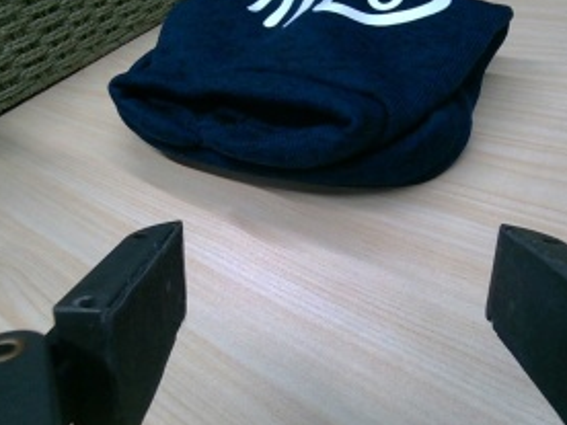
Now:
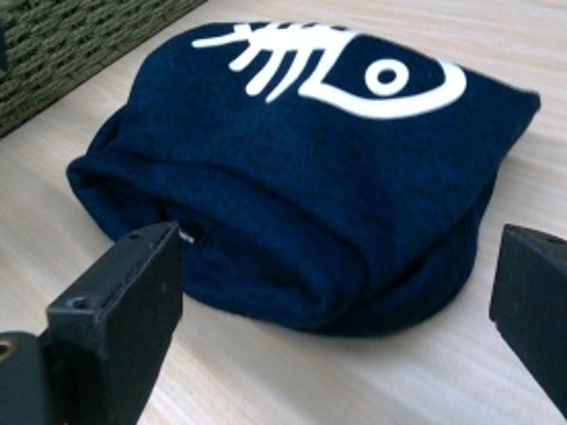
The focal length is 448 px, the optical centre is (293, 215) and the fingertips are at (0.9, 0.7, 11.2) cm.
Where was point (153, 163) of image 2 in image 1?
[187, 75]
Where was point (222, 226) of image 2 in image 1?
[257, 102]
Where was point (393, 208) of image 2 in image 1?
[401, 78]
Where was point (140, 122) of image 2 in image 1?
[171, 52]
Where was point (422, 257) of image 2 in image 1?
[428, 112]
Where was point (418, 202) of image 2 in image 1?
[421, 73]
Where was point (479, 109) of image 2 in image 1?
[464, 13]
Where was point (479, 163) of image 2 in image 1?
[469, 43]
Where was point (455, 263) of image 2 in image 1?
[455, 121]
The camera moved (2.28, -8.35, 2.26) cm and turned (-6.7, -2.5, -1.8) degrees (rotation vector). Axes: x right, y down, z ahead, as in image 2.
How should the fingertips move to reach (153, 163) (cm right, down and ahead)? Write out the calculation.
Same point in image 1: (187, 75)
Lens distortion: small
Without the rotation = (187, 75) rotated by (6.7, 2.5, 1.8) degrees = (209, 14)
Parallax in y = 14 - 163 = -149 px
Pixels from centre = 14 - 215 = -201 px
Depth = (focal length * move down - pixels from centre * move ahead) / parallax = (448 * (-8.35) - (-201) * 2.26) / (-149) = (-3740.8 - (-454.26)) / (-149) = -3286.54 / (-149) = 22.1 cm
Right of the camera = (x - centre x) * depth / focal length = (153 - 293) * 22.1 / 448 = -6.9 cm
Down from the camera = (y - centre y) * depth / focal length = (163 - 215) * 22.1 / 448 = -2.6 cm
Offset = (right, down, depth) - fingertips = (-6.9, -2.6, 22.1) - (0.9, 0.7, 11.2) = (-7.8, -3.3, 10.9) cm
Between the fingers? no
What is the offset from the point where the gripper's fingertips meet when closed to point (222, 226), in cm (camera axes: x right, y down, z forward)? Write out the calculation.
Same point in image 1: (257, 102)
Lens distortion: small
Without the rotation = (257, 102) rotated by (6.7, 2.5, 1.8) degrees = (280, 44)
Parallax in y = 44 - 226 = -182 px
Pixels from centre = 44 - 215 = -171 px
Depth = (focal length * move down - pixels from centre * move ahead) / parallax = (448 * (-8.35) - (-171) * 2.26) / (-182) = (-3740.8 - (-386.46)) / (-182) = -3354.34 / (-182) = 18.4 cm
Right of the camera = (x - centre x) * depth / focal length = (222 - 293) * 18.4 / 448 = -2.9 cm
Down from the camera = (y - centre y) * depth / focal length = (226 - 215) * 18.4 / 448 = 0.5 cm
Offset = (right, down, depth) - fingertips = (-2.9, 0.5, 18.4) - (0.9, 0.7, 11.2) = (-3.8, -0.2, 7.2) cm
Between the fingers? no
